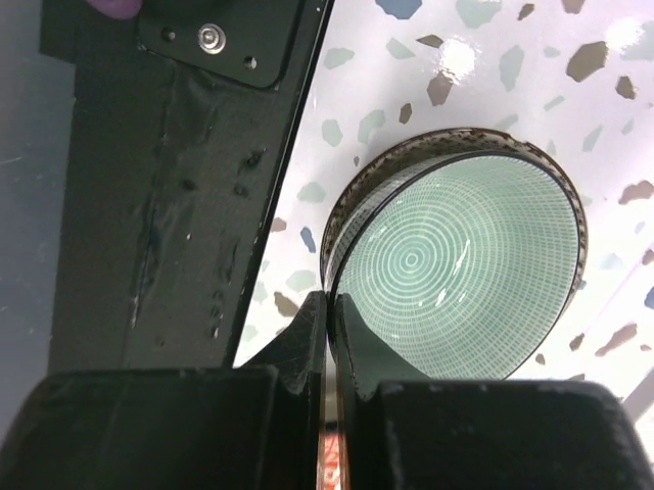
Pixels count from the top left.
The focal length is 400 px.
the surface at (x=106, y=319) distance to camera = 25.1 cm.
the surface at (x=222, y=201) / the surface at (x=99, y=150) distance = 6.9 cm.
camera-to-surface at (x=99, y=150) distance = 21.3 cm.
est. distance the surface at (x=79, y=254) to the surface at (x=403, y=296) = 19.1 cm.
